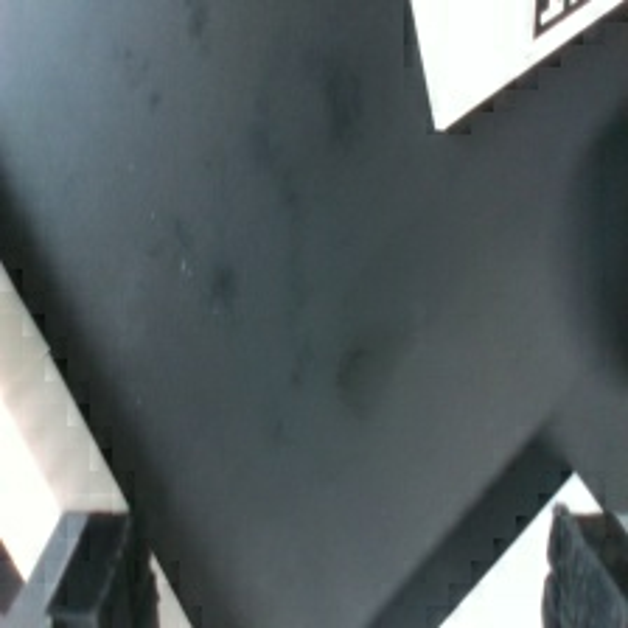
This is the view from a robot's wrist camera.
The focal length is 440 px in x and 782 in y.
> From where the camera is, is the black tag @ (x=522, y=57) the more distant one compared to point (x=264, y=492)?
no
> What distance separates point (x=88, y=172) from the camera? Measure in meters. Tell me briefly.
The distance between the lens and point (x=88, y=172) is 0.167 m.
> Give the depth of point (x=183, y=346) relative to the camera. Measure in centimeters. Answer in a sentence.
Relative to the camera, point (x=183, y=346) sits at a depth of 17.6 cm.
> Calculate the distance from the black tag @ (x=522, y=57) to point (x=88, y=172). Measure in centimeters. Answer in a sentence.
The real-world distance between the black tag @ (x=522, y=57) and point (x=88, y=172) is approximately 16.1 cm.
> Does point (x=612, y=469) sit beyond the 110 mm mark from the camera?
yes
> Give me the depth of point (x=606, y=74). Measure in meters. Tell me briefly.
In camera coordinates, point (x=606, y=74) has a depth of 0.163 m.
